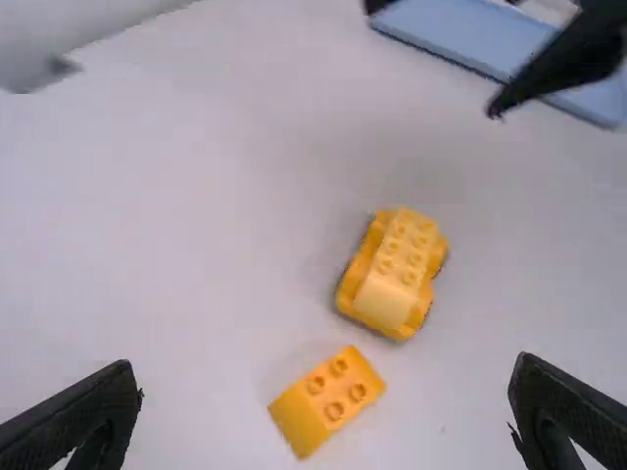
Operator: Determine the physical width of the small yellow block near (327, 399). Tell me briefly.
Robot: Just about 3.1 cm.
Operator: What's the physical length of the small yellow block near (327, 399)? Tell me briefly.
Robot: I'd put the small yellow block near (327, 399) at 6.0 cm.
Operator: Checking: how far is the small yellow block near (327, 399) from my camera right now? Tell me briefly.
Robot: It's 19.9 cm away.
